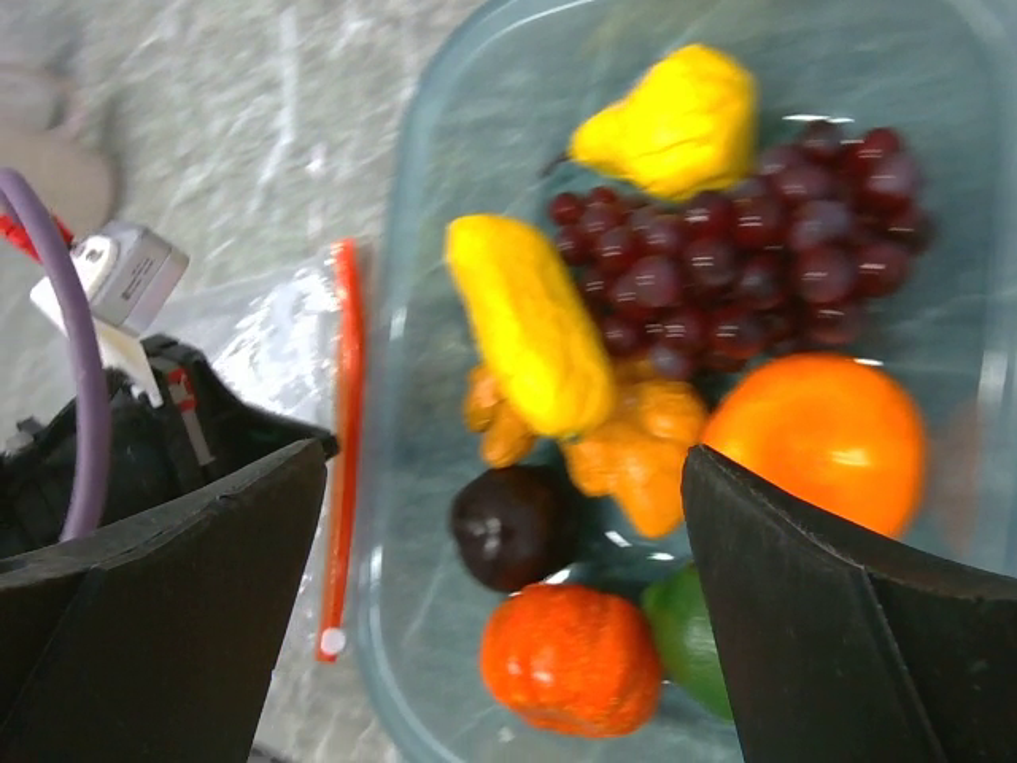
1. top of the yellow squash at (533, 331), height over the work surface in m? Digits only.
0.081
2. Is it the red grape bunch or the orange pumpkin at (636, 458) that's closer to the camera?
red grape bunch
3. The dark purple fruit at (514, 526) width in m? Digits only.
0.060
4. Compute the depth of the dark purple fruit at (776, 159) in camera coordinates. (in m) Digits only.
0.245
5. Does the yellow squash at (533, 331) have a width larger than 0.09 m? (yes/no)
No
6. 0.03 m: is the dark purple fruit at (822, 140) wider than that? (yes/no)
No
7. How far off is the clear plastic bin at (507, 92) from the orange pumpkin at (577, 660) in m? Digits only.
0.303
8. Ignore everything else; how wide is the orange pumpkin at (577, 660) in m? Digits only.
0.080
